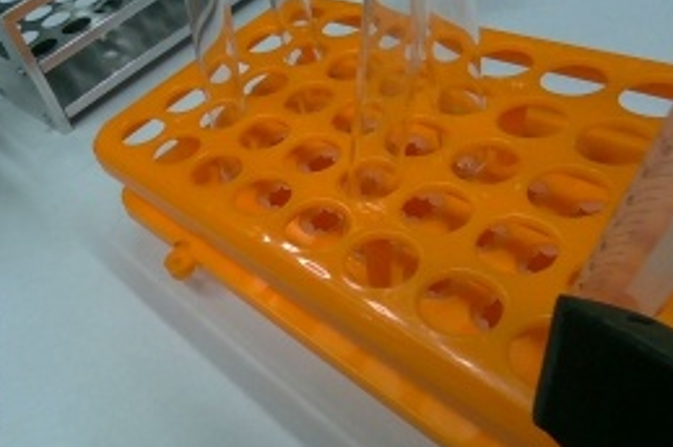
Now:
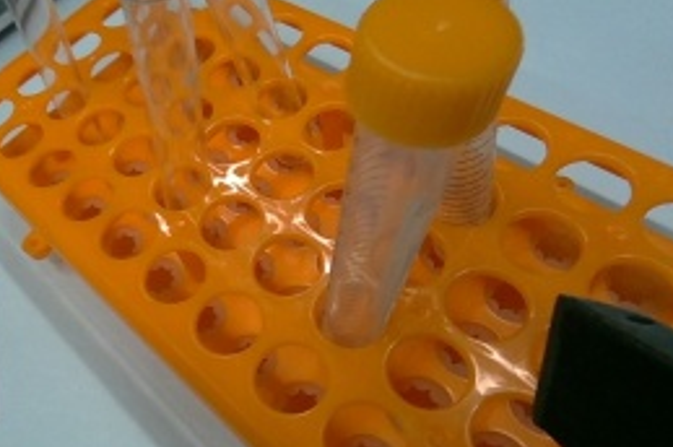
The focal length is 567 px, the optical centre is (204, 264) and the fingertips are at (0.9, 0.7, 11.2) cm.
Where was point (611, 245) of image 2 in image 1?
out of view
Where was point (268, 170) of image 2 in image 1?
[465, 161]
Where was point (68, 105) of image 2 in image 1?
[224, 118]
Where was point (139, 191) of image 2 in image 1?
[320, 185]
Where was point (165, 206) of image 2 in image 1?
[352, 198]
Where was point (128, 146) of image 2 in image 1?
[303, 145]
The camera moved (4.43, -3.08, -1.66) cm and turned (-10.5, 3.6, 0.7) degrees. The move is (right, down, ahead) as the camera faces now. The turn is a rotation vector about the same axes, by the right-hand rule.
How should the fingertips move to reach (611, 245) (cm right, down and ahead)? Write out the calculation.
In image 1: out of view, so can't triangulate
Estimated depth ≈ 13.6 cm
Right of the camera = (x − centre x) × depth / focal length = (611 − 204) × 13.6 / 567 = 9.8 cm
Down from the camera = (y − centre y) × depth / focal length = (245 − 264) × 13.6 / 567 = -0.5 cm
From the fingertips = (right, down, depth) − fingertips = (9.8, -0.5, 13.6) − (0.9, 0.7, 11.2) = (8.9, -1.2, 2.4) cm
Would the fingertips close on that exact spot? no
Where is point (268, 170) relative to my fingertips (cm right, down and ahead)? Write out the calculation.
In image 1: (465, 161)
Lens distortion: small
With the camera's turn undone = (465, 161) rotated by (10.5, -3.6, -0.7) degrees = (433, 50)
Shift in x = 433 − 268 = 165 px
Pixels from centre = 433 − 204 = 229 px
Depth = (focal length × move right − pixels from centre × move ahead) / shift = (567 × 4.43 − 229 × (-1.66)) / 165 = (2511.81 − (-380.14)) / 165 = 2891.95 / 165 = 17.5 cm
Right of the camera = (x − centre x) × depth / focal length = (268 − 204) × 17.5 / 567 = 2.0 cm
Down from the camera = (y − centre y) × depth / focal length = (170 − 264) × 17.5 / 567 = -2.9 cm
From the fingertips = (right, down, depth) − fingertips = (2.0, -2.9, 17.5) − (0.9, 0.7, 11.2) = (1.1, -3.6, 6.3) cm
Would the fingertips close on that exact spot? no
